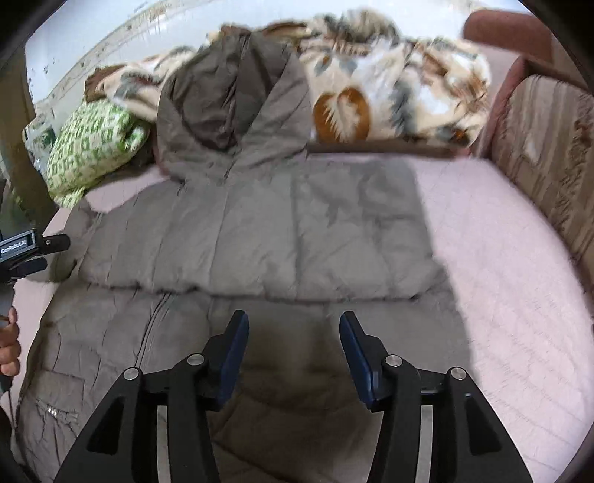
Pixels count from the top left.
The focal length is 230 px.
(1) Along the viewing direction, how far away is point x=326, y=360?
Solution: 14.0 cm.
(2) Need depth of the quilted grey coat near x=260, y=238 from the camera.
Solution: 19.6 cm.
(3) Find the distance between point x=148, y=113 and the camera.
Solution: 34.0 cm.
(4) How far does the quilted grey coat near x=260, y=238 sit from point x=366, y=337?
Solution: 13.2 cm.
